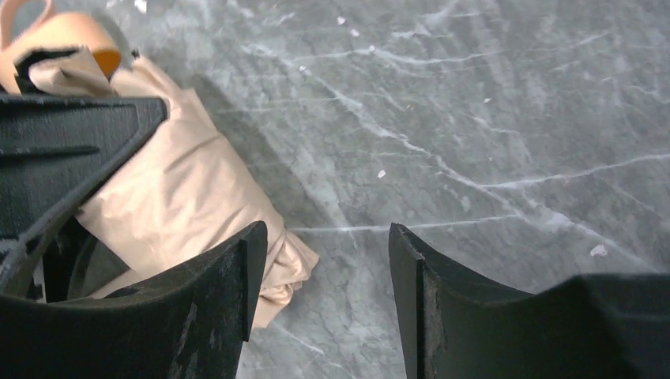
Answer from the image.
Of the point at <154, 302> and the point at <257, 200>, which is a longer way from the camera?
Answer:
The point at <257, 200>
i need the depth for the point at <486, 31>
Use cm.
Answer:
Approx. 19.6 centimeters
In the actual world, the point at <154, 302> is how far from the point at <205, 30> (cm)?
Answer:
Approx. 18.8 centimeters
